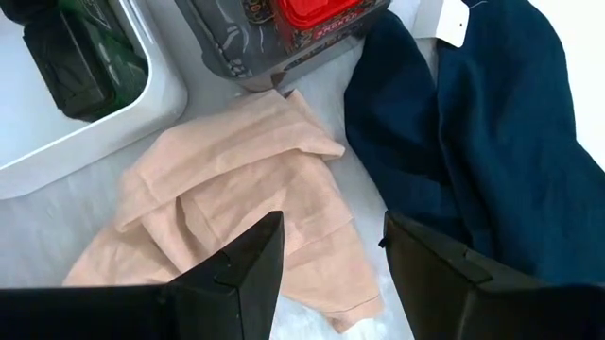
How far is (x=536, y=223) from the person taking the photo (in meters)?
0.24

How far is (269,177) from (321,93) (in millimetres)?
87

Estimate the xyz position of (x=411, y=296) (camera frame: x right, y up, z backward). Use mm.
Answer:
(29, -34, -84)

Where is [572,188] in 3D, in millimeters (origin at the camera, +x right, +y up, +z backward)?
(218, -14, -250)

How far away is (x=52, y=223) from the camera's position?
26.0 centimetres

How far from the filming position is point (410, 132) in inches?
9.75

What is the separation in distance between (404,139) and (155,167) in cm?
18.7

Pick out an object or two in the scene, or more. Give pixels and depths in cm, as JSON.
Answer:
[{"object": "pink cloth", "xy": [236, 179], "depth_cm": 22.9}]

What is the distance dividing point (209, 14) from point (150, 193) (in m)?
0.16

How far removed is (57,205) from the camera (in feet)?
0.85

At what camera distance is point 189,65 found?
0.26 meters

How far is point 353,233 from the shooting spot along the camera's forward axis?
236mm

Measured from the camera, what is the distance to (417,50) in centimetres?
23.3

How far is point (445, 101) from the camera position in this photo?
247 mm

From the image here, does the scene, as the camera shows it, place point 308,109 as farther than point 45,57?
Yes

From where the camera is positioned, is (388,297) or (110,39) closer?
(110,39)

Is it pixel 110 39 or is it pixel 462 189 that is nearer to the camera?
pixel 110 39

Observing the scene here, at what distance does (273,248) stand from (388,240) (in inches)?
1.50
